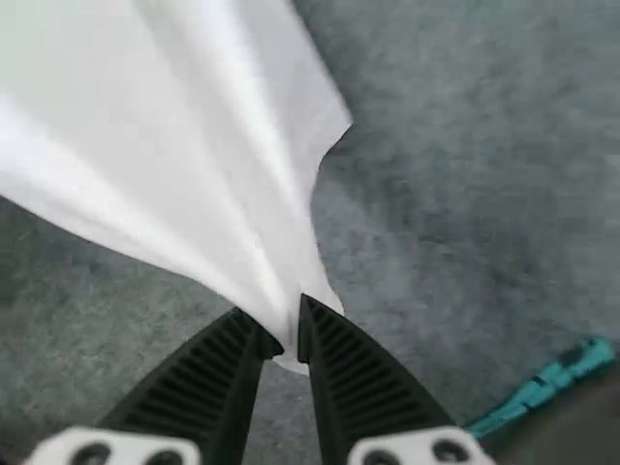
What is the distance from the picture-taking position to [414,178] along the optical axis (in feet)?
0.87

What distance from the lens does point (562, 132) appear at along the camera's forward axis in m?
0.27

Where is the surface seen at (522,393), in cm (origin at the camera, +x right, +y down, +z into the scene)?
(13.9, 11.0, 30.0)

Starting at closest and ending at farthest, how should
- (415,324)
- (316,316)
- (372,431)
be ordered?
(372,431), (316,316), (415,324)

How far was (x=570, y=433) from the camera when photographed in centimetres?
28.3

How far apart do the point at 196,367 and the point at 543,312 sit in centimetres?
26.9

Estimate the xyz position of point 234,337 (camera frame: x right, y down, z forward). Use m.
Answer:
(-0.021, 0.026, 0.109)

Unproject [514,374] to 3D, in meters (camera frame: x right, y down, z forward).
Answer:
(0.135, 0.098, 0.303)

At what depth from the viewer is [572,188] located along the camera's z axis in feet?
0.92

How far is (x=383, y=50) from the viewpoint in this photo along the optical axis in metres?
0.25

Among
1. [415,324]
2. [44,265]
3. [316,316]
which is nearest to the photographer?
[316,316]

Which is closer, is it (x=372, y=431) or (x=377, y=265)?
(x=372, y=431)

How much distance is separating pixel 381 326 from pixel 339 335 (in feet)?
0.58

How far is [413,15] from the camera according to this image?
0.24 meters

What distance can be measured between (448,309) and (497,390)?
2.88 inches

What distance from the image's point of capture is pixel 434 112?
10.14 inches

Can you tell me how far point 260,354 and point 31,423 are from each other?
236 millimetres

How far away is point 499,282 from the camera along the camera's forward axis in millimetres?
287

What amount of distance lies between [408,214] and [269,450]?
179 mm

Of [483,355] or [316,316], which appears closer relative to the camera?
[316,316]

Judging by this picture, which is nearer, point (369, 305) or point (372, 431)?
point (372, 431)

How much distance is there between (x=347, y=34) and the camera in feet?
0.79

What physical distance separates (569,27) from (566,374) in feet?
0.72
